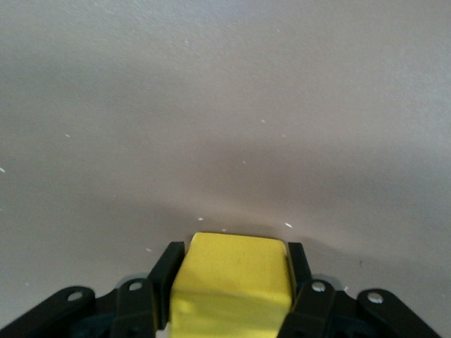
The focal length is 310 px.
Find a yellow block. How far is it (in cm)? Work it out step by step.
Position in the image: (232, 289)
Endpoints: (173, 285), (289, 285)
Size in pixels = 289 - 173 = 116 px
Actual size ≈ 4.7 cm
Depth = focal length * actual size / size in pixels = 310 * 4.7 / 116 = 12.6 cm
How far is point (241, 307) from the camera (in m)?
0.118
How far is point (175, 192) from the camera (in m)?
0.163
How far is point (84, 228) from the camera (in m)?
0.167
